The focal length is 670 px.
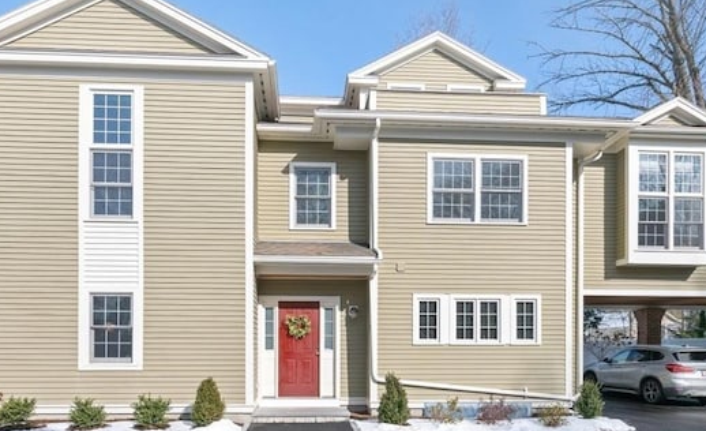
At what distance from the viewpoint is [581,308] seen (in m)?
13.8

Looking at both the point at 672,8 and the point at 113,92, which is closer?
the point at 113,92

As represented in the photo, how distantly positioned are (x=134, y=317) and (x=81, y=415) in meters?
1.80

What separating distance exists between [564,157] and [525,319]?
3.28 metres

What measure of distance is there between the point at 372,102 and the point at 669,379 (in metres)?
9.93

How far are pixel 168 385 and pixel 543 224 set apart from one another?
25.1 ft

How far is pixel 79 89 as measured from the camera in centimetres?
1170

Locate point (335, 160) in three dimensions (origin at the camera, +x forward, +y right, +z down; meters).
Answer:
(13.93, -0.36, -1.14)

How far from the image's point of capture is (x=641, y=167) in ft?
46.5

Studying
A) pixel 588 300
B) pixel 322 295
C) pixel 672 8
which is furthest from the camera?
pixel 672 8

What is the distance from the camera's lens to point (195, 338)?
11818 mm

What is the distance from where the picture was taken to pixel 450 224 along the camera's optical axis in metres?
13.1

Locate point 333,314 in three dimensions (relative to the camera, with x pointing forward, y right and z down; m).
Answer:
(13.69, -0.40, 2.01)

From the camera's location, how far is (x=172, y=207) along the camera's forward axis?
39.0 feet

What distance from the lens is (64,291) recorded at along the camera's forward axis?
38.0 ft

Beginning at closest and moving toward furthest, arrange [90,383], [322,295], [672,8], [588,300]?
[90,383]
[322,295]
[588,300]
[672,8]

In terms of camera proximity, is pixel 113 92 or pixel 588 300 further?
pixel 588 300

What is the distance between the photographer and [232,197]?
39.4 ft

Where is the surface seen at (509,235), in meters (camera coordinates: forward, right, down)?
(13.24, 3.04, 0.38)

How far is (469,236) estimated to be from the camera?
1318cm

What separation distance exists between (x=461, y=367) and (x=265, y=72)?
6686 millimetres

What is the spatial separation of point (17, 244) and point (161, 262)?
8.16ft

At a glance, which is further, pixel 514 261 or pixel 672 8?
pixel 672 8
